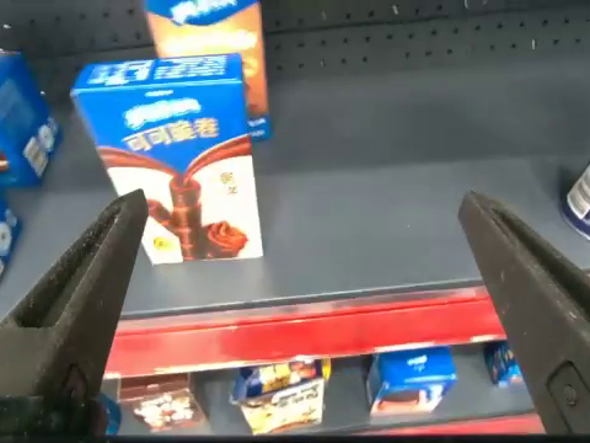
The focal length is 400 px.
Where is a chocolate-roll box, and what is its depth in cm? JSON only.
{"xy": [161, 106], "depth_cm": 19.3}
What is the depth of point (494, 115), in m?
0.36
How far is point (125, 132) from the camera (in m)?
0.20
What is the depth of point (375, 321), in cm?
26.3
